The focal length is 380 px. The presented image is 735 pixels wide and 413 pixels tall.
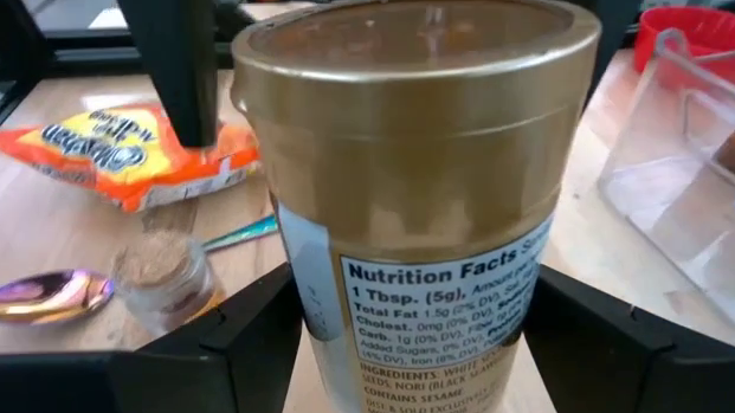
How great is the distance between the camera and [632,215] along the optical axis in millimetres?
261

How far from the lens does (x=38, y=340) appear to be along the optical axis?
0.20 metres

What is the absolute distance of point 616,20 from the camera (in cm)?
7.4

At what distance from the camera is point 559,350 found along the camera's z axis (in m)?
0.08

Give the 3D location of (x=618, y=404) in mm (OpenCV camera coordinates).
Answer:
(43, 34, 64)

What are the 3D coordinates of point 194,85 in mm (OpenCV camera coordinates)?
(-31, -22, 68)

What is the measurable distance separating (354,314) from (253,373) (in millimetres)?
21

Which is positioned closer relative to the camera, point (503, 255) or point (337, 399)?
point (503, 255)

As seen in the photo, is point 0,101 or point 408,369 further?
point 0,101

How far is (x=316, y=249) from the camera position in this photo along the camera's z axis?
6.5 centimetres

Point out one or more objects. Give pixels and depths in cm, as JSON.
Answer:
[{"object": "spoon", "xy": [50, 295], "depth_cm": 19.8}, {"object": "label", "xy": [345, 303], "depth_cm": 6.9}]

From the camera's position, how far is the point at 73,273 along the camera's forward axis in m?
0.21

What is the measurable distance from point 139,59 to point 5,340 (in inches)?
11.35

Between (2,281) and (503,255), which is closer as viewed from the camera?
(503,255)

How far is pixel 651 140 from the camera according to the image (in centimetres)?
22.9

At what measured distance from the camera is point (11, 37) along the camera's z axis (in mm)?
348

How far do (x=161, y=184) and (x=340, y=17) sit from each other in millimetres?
185

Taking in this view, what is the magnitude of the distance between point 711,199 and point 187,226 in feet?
1.03
